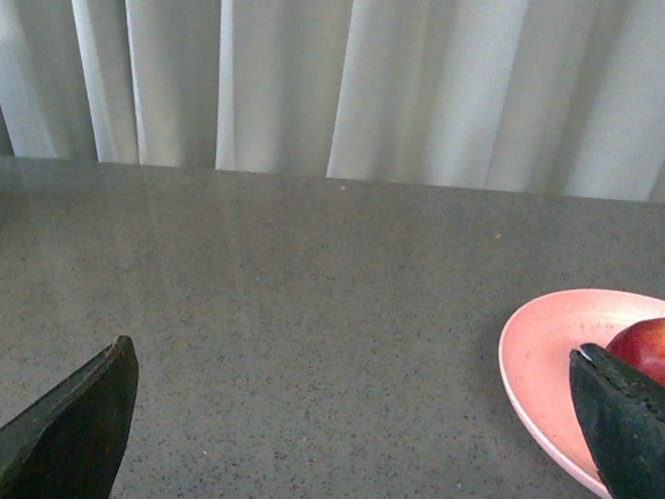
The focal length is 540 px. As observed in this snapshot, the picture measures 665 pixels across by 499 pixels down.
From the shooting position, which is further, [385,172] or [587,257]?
[385,172]

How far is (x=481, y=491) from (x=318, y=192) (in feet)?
1.45

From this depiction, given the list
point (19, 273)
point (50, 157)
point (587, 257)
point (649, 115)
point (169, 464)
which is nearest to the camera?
point (169, 464)

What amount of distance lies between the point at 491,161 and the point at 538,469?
0.44 meters

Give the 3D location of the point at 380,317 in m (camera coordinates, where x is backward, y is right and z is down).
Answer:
(-0.491, 0.043, 0.061)

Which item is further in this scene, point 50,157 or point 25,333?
point 50,157

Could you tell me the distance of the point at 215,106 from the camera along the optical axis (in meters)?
0.71

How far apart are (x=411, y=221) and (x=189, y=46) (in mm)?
353

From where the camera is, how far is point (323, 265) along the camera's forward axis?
559 millimetres

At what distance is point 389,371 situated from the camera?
43.3 cm

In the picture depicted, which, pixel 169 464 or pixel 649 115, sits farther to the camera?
pixel 649 115

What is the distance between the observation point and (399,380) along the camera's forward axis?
1.394 feet

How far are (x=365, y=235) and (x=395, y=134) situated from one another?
0.578 feet

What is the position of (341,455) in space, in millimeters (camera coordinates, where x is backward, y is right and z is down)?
(-364, 6, 138)

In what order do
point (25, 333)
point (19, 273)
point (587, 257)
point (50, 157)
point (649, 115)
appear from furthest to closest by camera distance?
point (50, 157) > point (649, 115) > point (587, 257) > point (19, 273) > point (25, 333)

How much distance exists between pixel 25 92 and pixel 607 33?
2.400 feet

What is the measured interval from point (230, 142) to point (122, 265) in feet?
0.83

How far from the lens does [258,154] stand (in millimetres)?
738

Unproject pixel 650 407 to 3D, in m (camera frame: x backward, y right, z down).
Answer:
(-0.082, 0.047, 0.023)

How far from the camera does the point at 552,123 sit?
683 millimetres

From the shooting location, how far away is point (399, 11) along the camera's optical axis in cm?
61.2

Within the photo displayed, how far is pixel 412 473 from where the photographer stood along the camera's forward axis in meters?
0.36

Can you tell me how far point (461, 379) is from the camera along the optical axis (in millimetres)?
430
